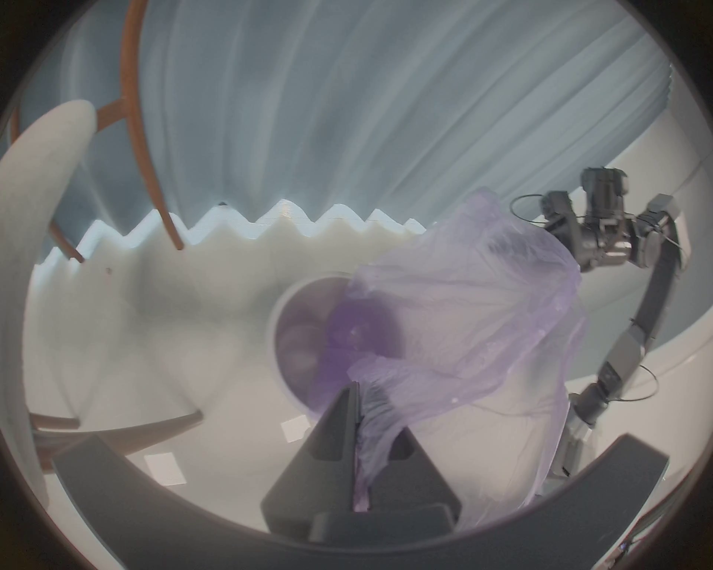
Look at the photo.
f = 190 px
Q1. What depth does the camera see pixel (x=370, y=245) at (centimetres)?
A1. 77.3 centimetres

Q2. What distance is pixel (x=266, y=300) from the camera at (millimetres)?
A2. 497 millimetres

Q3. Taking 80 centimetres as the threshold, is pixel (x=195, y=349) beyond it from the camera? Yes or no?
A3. no

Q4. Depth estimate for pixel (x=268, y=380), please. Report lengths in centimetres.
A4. 40.8 centimetres

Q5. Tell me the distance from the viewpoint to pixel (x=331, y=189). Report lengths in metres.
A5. 0.518 metres

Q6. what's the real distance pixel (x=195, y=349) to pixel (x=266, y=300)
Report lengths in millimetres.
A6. 222 millimetres

